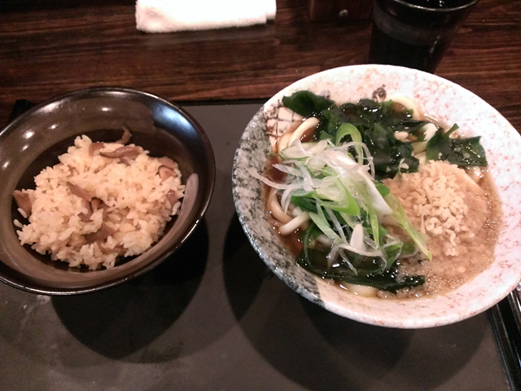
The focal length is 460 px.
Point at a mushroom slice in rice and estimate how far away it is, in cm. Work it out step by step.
Position in the image: (123, 152)
Endpoints: (101, 155), (142, 150)
Size in the image = √((142 − 101)² + (155 − 150)²) = 41 px
Actual size ≈ 2.4 cm
Distance = focal length × actual size ÷ size in the image = 460 × 2.4 ÷ 41 = 26.9 cm
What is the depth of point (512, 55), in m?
0.355
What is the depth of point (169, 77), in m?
0.352
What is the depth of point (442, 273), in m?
0.229
